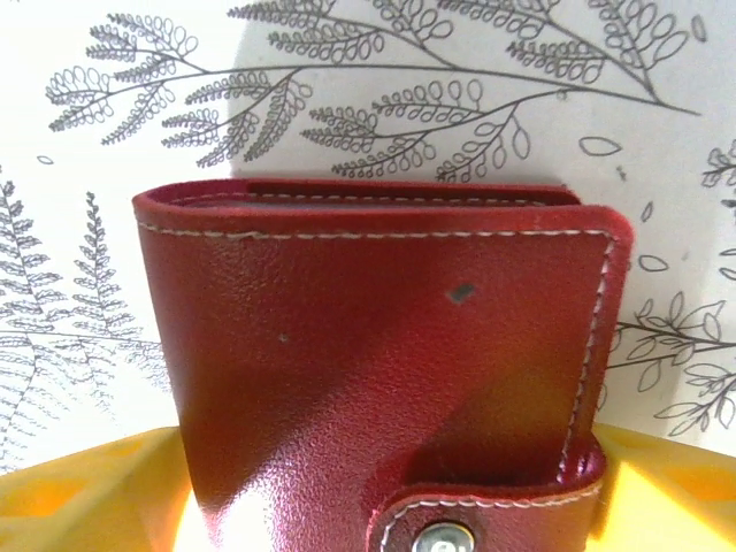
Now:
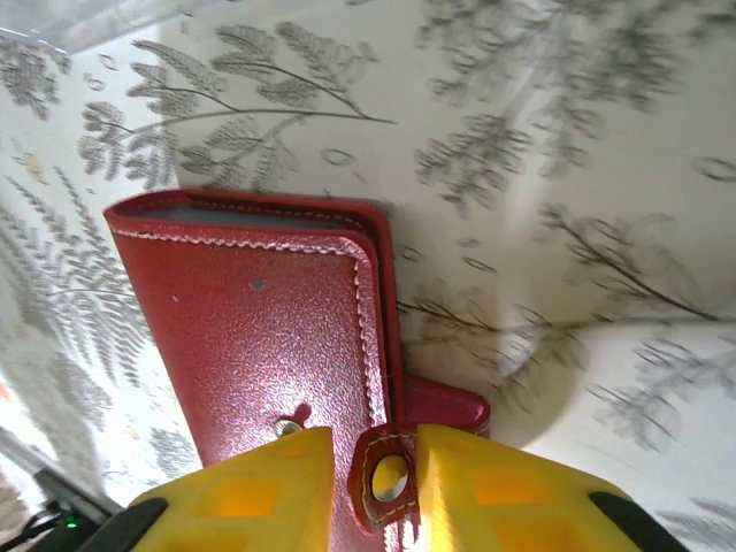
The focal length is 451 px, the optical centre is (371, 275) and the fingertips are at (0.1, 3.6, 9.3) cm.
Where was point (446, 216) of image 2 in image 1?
[721, 224]
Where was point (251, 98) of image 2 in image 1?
[491, 56]
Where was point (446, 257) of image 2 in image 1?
[700, 268]
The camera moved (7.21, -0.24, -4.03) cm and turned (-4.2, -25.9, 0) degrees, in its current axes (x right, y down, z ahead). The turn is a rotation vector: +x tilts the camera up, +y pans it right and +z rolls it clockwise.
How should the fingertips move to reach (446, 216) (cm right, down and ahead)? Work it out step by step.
In image 1: (721, 224)
Lens distortion: small
Without the rotation = (721, 224) rotated by (4.2, 25.9, 0) degrees = (1299, 135)
Disparity in x = 1299 - 446 = 853 px
Pixels from centre = 1299 - 371 = 928 px
Depth = (focal length * move right - pixels from centre * move ahead) / disparity = (451 * 7.21 - 928 * (-4.03)) / 853 = (3251.71 - (-3739.84)) / 853 = 6991.55 / 853 = 8.2 cm
Right of the camera = (x - centre x) * depth / focal length = (446 - 371) * 8.2 / 451 = 1.4 cm
Down from the camera = (y - centre y) * depth / focal length = (216 - 275) * 8.2 / 451 = -1.1 cm
From the fingertips = (right, down, depth) - fingertips = (1.4, -1.1, 8.2) - (0.1, 3.6, 9.3) = (1.3, -4.7, -1.1) cm
Would the fingertips close on that exact spot? no
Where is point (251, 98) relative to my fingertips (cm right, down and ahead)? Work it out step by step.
In image 1: (491, 56)
Lens distortion: small
Without the rotation = (491, 56) rotated by (4.2, 25.9, 0) degrees = (775, -58)
Disparity in x = 775 - 251 = 524 px
Pixels from centre = 775 - 371 = 404 px
Depth = (focal length * move right - pixels from centre * move ahead) / disparity = (451 * 7.21 - 404 * (-4.03)) / 524 = (3251.71 - (-1628.12)) / 524 = 4879.83 / 524 = 9.3 cm
Right of the camera = (x - centre x) * depth / focal length = (251 - 371) * 9.3 / 451 = -2.5 cm
Down from the camera = (y - centre y) * depth / focal length = (98 - 275) * 9.3 / 451 = -3.6 cm
From the fingertips = (right, down, depth) - fingertips = (-2.5, -3.6, 9.3) - (0.1, 3.6, 9.3) = (-2.6, -7.2, 0.0) cm
Would the fingertips close on that exact spot? no
